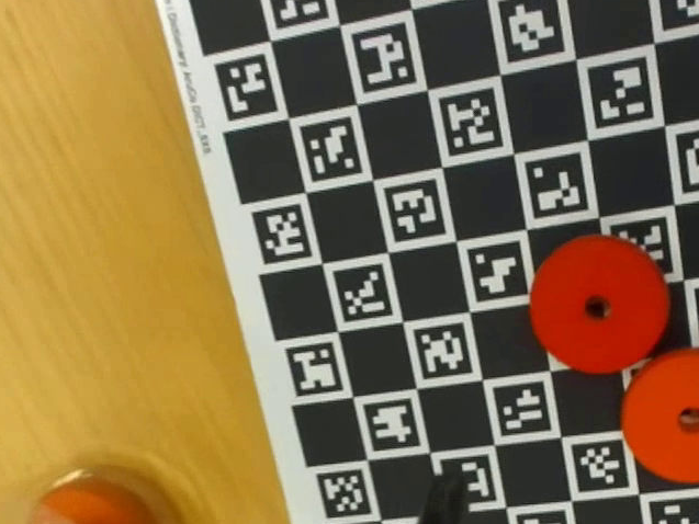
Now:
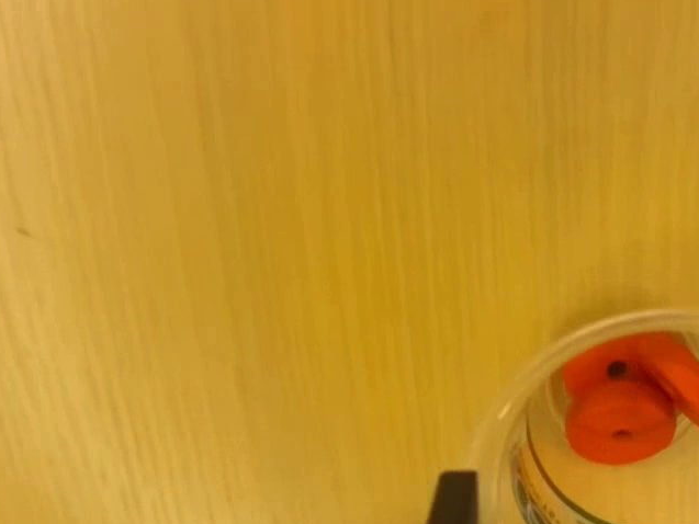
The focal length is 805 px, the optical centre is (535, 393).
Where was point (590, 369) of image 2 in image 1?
out of view
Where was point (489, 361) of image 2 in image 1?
out of view
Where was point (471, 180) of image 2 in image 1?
out of view
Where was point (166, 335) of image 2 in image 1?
out of view
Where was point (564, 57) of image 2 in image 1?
out of view
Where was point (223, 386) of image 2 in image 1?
out of view
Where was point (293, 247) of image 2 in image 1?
out of view
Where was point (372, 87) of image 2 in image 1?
out of view
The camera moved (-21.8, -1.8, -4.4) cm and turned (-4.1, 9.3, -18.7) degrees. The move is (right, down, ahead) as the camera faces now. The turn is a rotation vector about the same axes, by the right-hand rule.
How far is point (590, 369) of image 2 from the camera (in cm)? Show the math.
Same point in image 1: out of view, so can't triangulate
Depth ≈ 26.9 cm
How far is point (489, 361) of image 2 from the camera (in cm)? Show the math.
Same point in image 1: out of view, so can't triangulate
Depth ≈ 28.5 cm
